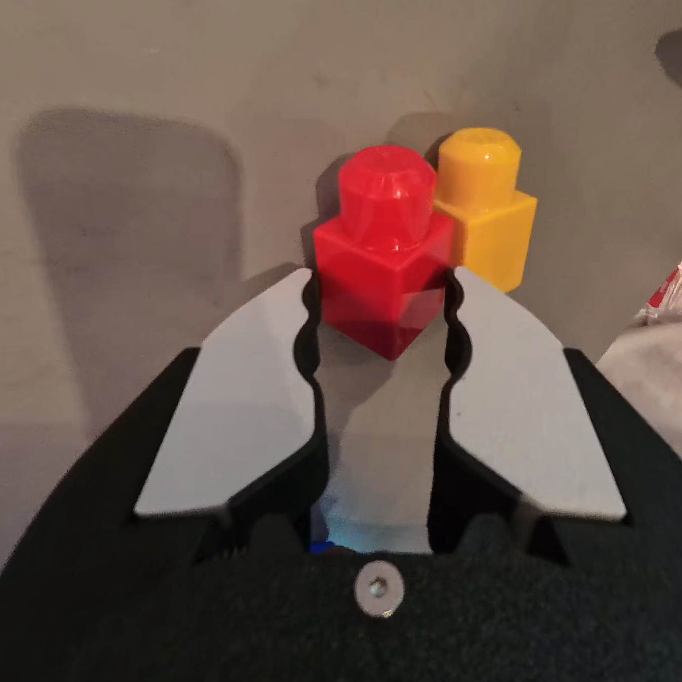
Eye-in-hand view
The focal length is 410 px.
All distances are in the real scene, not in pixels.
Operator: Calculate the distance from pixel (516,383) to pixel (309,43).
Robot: About 0.099 m.
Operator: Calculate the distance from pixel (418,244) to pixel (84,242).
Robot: About 0.087 m.
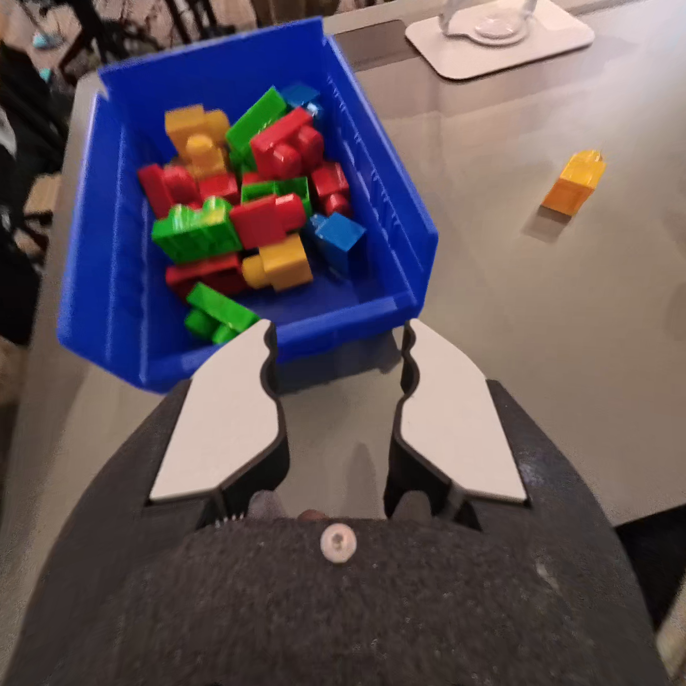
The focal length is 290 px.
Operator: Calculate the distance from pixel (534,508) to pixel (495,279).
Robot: About 0.246 m.
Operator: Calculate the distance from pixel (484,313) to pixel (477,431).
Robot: About 0.204 m.
